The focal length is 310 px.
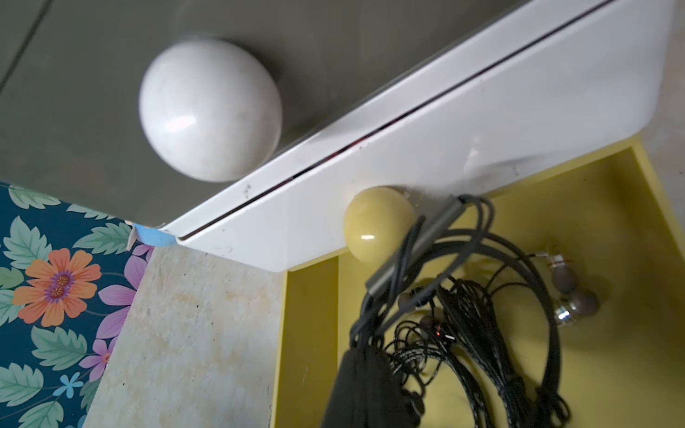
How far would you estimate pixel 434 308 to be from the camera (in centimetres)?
19.5

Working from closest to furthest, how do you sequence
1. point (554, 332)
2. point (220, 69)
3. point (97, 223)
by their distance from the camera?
point (220, 69), point (554, 332), point (97, 223)

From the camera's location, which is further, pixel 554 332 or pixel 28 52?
pixel 554 332

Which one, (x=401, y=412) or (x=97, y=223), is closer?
(x=401, y=412)

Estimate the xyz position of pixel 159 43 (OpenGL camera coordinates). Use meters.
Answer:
(-0.041, 0.036, -0.070)

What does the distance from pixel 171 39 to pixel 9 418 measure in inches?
25.66

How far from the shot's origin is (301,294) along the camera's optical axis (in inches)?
8.52

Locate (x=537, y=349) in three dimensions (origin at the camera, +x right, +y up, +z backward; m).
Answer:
(0.102, -0.065, -0.163)

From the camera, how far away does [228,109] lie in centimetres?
6.5

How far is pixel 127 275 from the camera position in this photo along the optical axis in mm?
569

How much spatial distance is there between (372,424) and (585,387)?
138 mm

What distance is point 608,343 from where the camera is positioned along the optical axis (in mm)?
147

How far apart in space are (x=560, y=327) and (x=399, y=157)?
13.1cm

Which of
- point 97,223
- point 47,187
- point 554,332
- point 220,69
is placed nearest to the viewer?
point 220,69

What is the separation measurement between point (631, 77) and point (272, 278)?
288 millimetres

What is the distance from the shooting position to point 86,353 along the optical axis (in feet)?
1.743

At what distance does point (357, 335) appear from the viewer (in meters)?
0.104

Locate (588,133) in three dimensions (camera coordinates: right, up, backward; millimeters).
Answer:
(83, 25, -99)

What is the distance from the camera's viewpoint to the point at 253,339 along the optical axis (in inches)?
11.86

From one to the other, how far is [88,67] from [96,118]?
0.70 inches

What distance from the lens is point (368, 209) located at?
0.113 meters

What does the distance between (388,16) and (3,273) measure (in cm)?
63.3

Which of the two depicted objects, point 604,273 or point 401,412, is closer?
point 401,412
